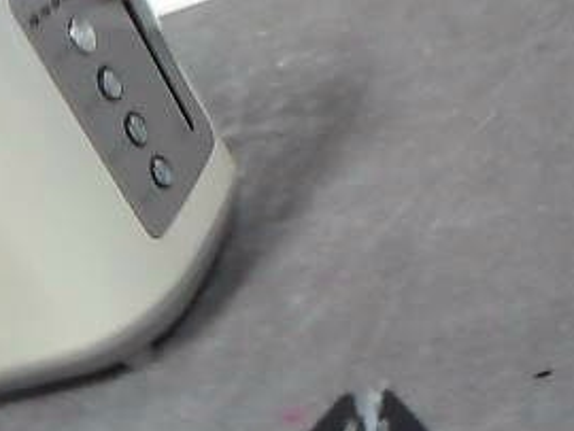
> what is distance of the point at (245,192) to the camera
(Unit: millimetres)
Roughly 498 millimetres from the viewpoint.
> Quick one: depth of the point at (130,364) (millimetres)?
Estimated at 400 millimetres.
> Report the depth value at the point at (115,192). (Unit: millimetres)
Roughly 375 millimetres.
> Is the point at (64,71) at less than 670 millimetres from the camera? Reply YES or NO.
YES
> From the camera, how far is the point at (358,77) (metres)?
0.559 metres from the camera.
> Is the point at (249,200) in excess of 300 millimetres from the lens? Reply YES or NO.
YES
